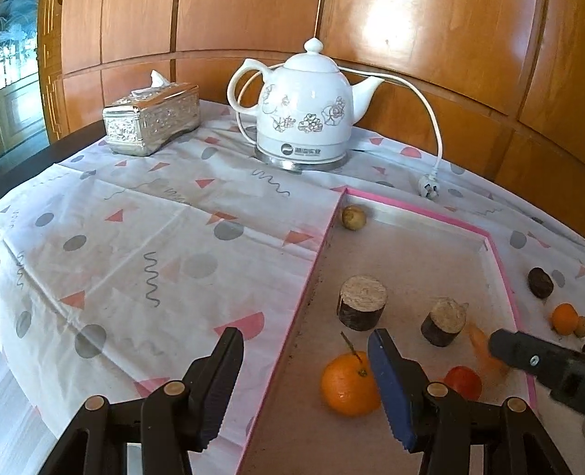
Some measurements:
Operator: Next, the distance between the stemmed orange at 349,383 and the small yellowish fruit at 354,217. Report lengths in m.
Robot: ~0.180 meters
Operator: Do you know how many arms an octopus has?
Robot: An octopus has eight arms.
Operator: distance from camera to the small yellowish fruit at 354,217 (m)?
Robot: ~0.284 meters
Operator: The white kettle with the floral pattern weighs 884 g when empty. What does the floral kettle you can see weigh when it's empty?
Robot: 884 g
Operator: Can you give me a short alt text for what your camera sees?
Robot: Dark gripper fingers reach over a pink-rimmed tray of fruit and dark round objects, with a white floral kettle and a tissue box behind.
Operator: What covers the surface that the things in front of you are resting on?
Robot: They rest on a white cloth patterned with small grey and reddish shapes.
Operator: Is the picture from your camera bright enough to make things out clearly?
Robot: Yes, the scene is brightly lit and most things are easy to make out.
